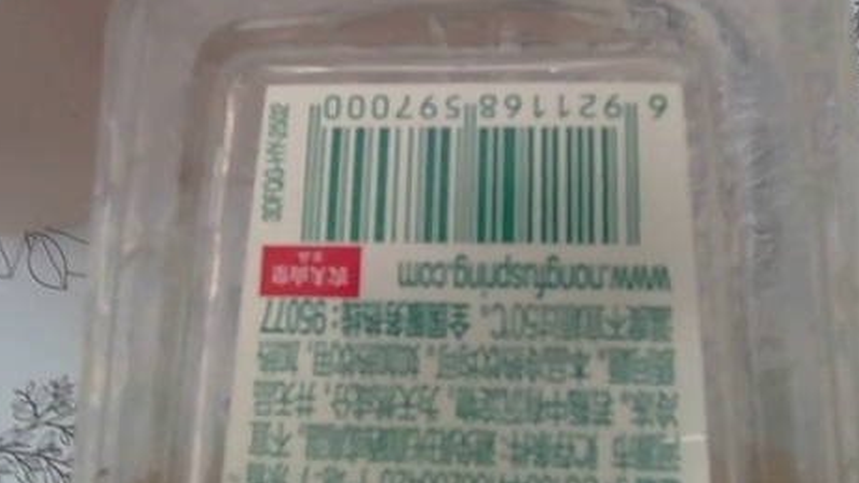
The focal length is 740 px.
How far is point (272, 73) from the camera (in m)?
0.064
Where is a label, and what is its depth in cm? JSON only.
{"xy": [466, 455], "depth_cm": 5.6}
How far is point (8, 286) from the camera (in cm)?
12.5
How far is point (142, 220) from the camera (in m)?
0.062
